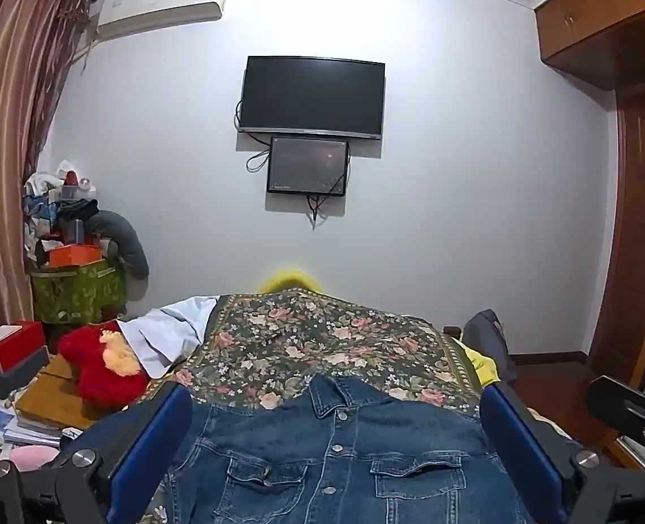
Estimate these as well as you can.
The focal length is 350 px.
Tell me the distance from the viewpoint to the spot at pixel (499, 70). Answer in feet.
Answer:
Around 5.7 ft.
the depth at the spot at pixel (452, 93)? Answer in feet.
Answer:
Around 5.8 ft.
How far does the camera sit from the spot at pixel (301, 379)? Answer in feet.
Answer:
Around 2.4 ft.
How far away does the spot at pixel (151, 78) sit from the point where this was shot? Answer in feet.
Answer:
Around 5.6 ft.
